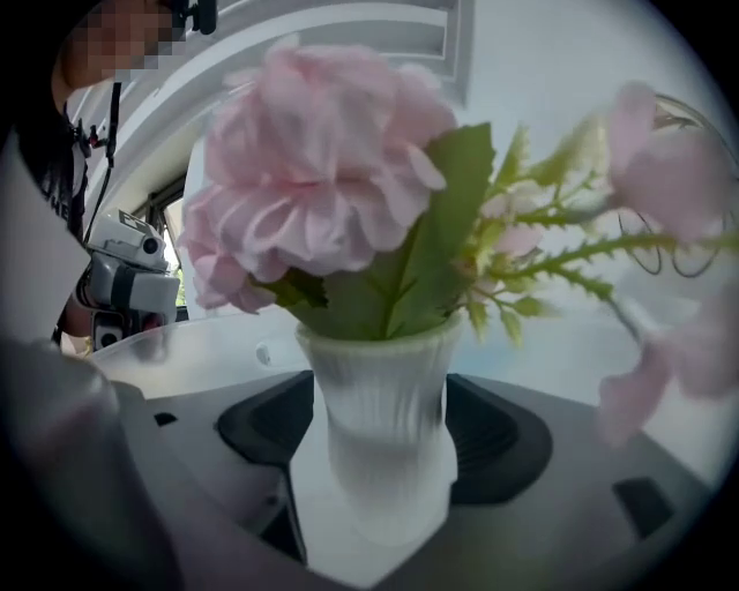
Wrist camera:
3D distance between the spot at pixel 268,314 and the spot at pixel 258,339 = 9.7 centimetres
the spot at pixel 273,358 to the spot at pixel 291,323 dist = 11.3 centimetres
the spot at pixel 263,374 range from camera = 42.9 centimetres
the spot at pixel 258,339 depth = 48.5 centimetres
sensor-to-spot at pixel 273,358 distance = 43.8 centimetres
